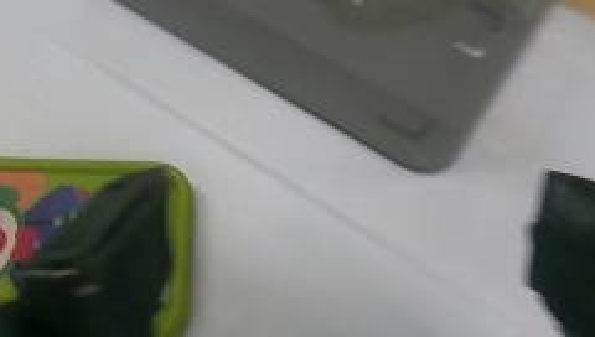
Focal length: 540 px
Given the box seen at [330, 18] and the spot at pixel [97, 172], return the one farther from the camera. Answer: the box seen at [330, 18]
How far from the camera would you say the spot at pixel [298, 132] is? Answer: 25.1 cm
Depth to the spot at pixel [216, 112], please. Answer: 25.2 cm
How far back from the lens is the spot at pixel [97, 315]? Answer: 6.7 cm
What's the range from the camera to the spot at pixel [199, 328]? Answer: 19.0 cm
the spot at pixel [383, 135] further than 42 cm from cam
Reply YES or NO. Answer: NO
